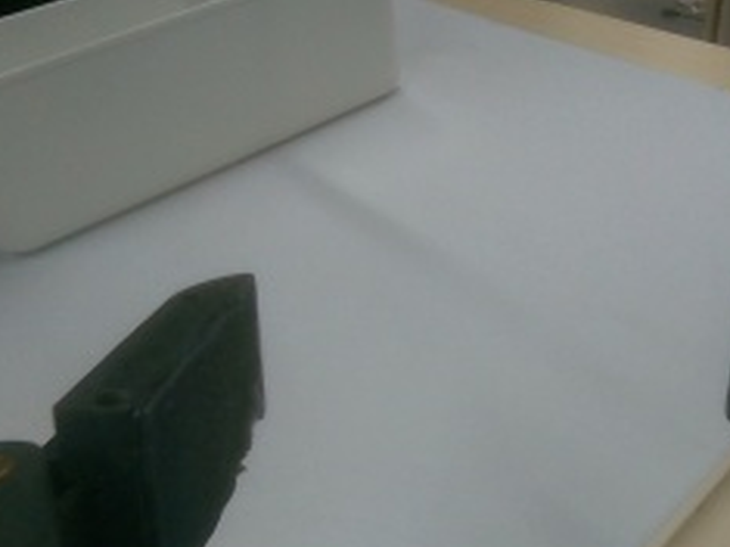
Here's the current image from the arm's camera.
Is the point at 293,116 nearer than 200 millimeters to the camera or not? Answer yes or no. No.
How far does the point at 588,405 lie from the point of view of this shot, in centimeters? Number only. 24.1
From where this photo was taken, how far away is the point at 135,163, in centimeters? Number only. 38.3
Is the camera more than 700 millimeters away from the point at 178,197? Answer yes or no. No.
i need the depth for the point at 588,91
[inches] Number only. 16.4
